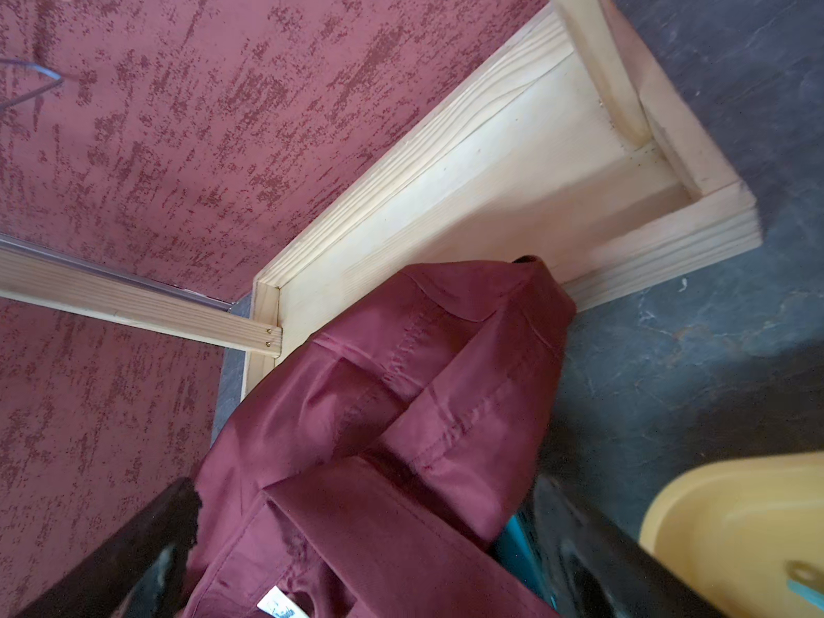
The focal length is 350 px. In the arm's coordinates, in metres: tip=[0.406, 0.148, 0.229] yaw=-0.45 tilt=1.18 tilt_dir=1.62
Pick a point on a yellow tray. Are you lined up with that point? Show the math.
Yellow tray: pixel (747, 523)
Going straight down, the gripper lands at: (624, 499)
Gap right in the image ~ 0.053 m
Gap up in the image ~ -0.010 m
Image right, in the arm's axes = (cos(yaw), sin(yaw)) = (cos(-0.45), sin(-0.45)) = (0.900, -0.435)
Image up, in the arm's axes = (-sin(yaw), cos(yaw)) = (0.435, 0.900)
Move = gap right * image right + gap up * image up = 0.053 * (0.900, -0.435) + (-0.010) * (0.435, 0.900) = (0.043, -0.032) m
Target = tip + move = (0.406, 0.148) + (0.043, -0.032) = (0.449, 0.116) m
Distance to move = sqrt(0.043**2 + (-0.032)**2) = 0.054 m
Lined up (within 0.02 m)? 0.054 >= 0.02, so no
